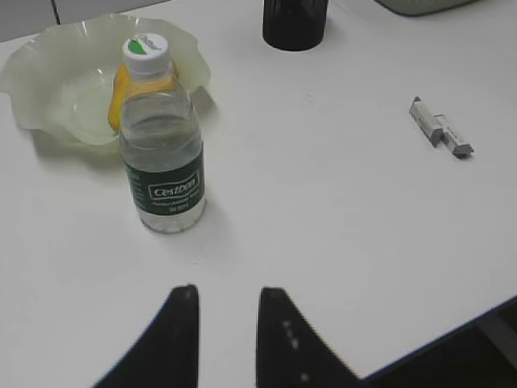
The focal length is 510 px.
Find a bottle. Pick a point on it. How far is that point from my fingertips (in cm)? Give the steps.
Where the fingertips would meet: at (225, 324), depth ≈ 12.0 cm
Bottle: at (160, 137), depth ≈ 37.0 cm
Forward = object depth - fingertip depth = 37.0 - 12.0 = 25.0 cm
Right of the fingertips ≈ -4.2 cm
Down from the fingertips ≈ -6.8 cm
Distance = √(forward² + right² + down²) = √(25.0² + (-4.2)² + (-6.8)²) = 26.2 cm
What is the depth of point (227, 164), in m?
0.50
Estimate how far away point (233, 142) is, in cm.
52.5
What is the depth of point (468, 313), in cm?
38.7
